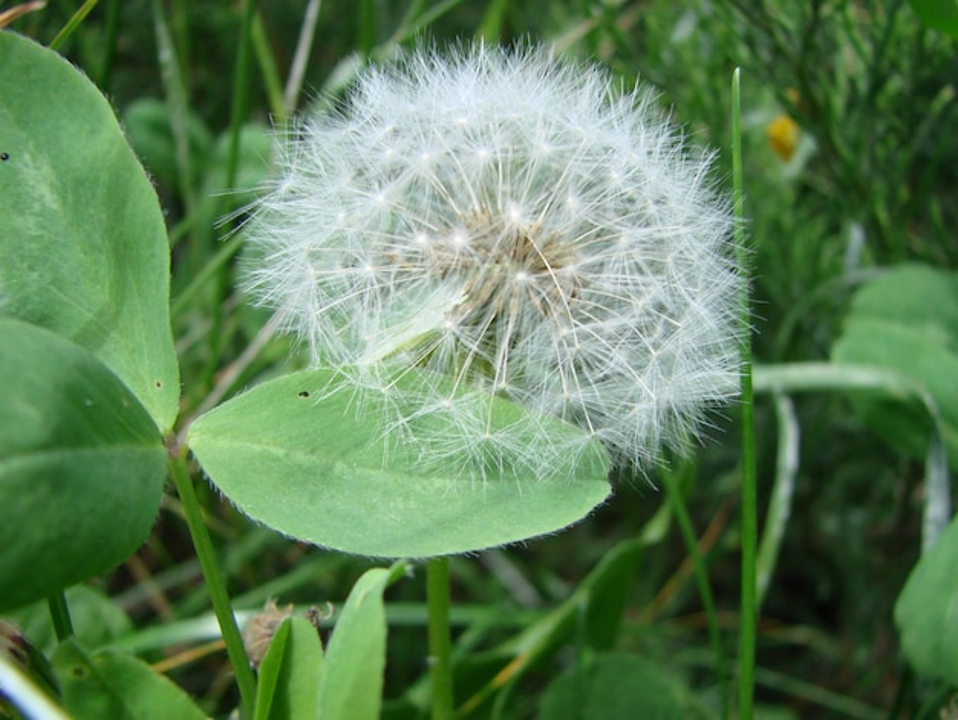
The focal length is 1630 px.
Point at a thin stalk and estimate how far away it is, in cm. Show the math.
Position in the image: (213, 581)
Edges: (176, 458), (250, 716)
Apparent span = sqrt((250 - 176)^2 + (716 - 458)^2) = 268 px
True span ≈ 2.1 cm
Depth = focal length * true span / apparent span = 1630 * 2.1 / 268 = 12.8 cm
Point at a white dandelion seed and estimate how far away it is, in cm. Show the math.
Position in the image: (508, 256)
Edges: (283, 169), (733, 343)
Apparent span = sqrt((733 - 283)^2 + (343 - 169)^2) = 482 px
True span ≈ 4.4 cm
Depth = focal length * true span / apparent span = 1630 * 4.4 / 482 = 14.9 cm
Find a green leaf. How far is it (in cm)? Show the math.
Position in the image: (372, 497)
Edges: (188, 438), (583, 515)
Apparent span = sqrt((583 - 188)^2 + (515 - 438)^2) = 402 px
True span ≈ 3.2 cm
Depth = focal length * true span / apparent span = 1630 * 3.2 / 402 = 13.0 cm
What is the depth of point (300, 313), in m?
0.149
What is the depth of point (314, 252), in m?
0.152
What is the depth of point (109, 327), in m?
0.133
